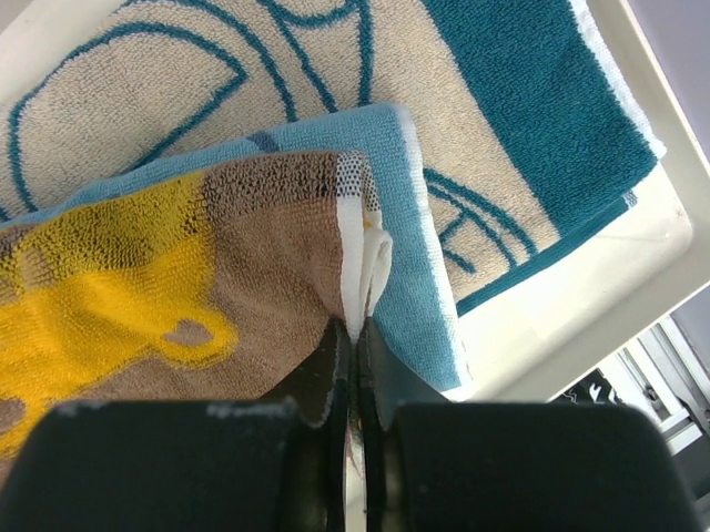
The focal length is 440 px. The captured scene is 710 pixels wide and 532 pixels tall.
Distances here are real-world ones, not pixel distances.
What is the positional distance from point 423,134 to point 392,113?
0.091ft

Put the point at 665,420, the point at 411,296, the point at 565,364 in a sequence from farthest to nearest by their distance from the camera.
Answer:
the point at 665,420 > the point at 565,364 > the point at 411,296

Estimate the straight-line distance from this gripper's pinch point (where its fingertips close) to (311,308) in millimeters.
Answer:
16

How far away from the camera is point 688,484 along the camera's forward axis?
34.1 cm

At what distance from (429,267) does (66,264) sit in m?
0.13

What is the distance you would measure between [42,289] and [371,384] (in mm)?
120

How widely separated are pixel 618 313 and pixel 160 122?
24.0 cm

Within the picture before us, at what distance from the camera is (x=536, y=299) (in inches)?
9.06

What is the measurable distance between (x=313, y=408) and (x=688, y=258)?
0.775 ft

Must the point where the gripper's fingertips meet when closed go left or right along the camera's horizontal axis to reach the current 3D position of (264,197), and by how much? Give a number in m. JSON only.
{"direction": "left", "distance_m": 0.027}

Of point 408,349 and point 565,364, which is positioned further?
point 565,364

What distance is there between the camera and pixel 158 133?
0.556ft

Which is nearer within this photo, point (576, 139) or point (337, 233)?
point (337, 233)

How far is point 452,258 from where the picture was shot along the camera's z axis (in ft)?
0.64

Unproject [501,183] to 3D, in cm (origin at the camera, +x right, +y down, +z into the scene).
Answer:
(6.2, -3.8, 18.8)

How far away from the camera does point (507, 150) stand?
0.18 metres

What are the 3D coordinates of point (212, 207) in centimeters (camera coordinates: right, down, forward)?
(-4.5, -1.9, 13.4)

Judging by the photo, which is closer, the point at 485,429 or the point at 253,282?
the point at 485,429

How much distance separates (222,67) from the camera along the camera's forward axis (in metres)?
0.17

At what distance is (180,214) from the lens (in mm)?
137

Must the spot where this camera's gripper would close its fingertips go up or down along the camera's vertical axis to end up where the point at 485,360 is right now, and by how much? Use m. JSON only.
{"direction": "down", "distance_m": 0.030}

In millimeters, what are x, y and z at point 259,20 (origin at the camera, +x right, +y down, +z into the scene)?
(-38, -94, 161)

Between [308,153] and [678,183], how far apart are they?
0.19 meters

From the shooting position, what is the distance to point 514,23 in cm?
16.6

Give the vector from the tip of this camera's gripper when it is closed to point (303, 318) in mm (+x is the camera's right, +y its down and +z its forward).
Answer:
(-18, -2, 5)

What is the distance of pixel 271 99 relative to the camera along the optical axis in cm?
17.1

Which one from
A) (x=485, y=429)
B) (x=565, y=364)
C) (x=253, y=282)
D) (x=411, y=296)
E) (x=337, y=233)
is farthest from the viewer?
(x=565, y=364)
